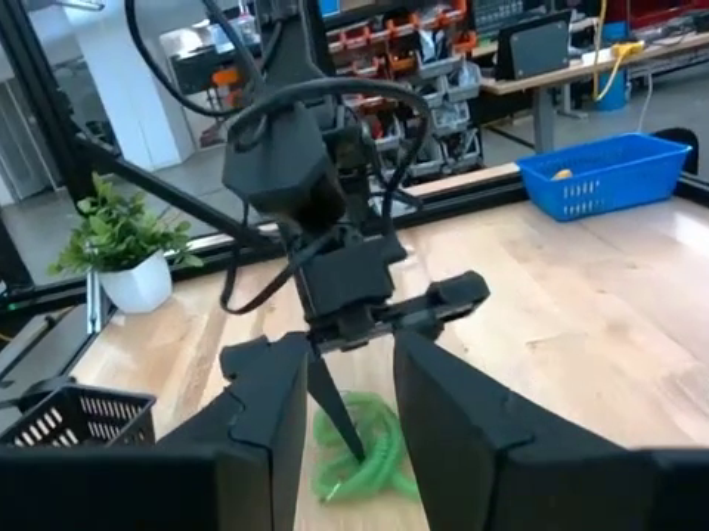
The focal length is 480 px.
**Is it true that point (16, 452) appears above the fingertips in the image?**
No.

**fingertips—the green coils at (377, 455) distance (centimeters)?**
That's about 22.8 centimeters.

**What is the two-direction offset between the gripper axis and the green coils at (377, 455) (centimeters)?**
Shift 3.9 centimeters to the right and 16.7 centimeters down.

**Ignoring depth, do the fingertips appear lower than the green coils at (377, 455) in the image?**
No.

